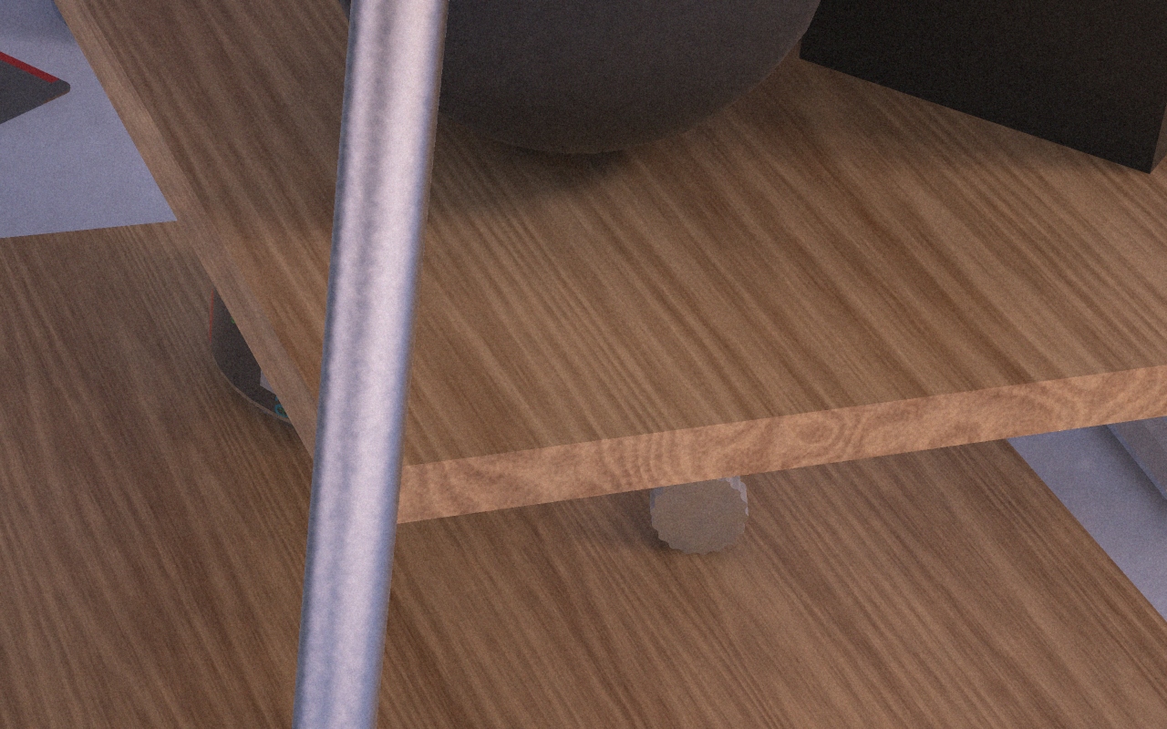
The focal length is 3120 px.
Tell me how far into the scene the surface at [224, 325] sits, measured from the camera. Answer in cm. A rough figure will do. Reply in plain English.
In camera coordinates, the surface at [224, 325] has a depth of 64 cm.
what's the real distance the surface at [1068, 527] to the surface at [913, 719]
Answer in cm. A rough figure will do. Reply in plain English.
The Euclidean distance from the surface at [1068, 527] to the surface at [913, 719] measures 8 cm.
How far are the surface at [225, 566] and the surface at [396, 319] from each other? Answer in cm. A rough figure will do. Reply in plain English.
Taking depth into account, the surface at [225, 566] and the surface at [396, 319] are 29 cm apart.
